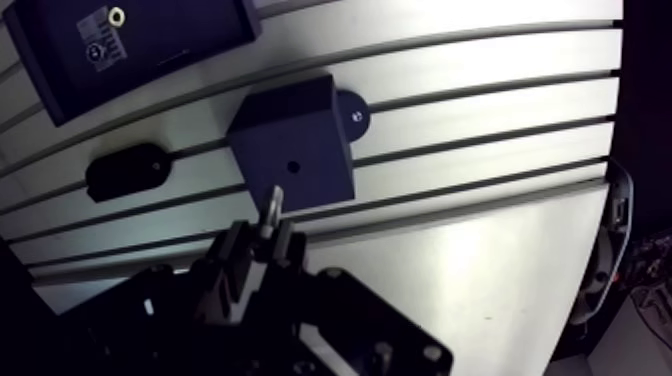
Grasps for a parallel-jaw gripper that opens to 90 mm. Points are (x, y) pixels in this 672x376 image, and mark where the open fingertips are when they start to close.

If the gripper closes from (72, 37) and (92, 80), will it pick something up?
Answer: No

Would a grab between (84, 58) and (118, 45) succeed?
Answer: Yes

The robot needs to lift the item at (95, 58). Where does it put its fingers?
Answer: [[91, 30], [108, 70]]

